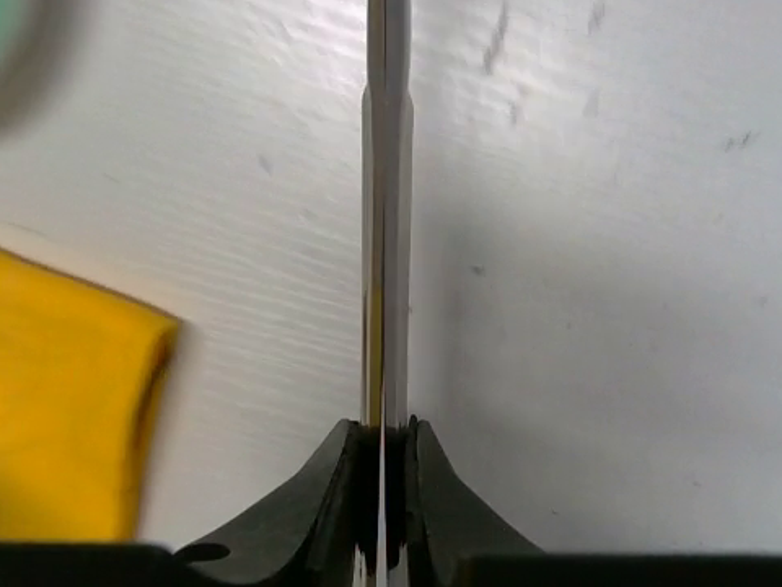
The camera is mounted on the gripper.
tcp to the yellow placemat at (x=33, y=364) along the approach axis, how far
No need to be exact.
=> 25 mm
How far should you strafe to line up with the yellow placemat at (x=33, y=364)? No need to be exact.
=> left by 96 mm
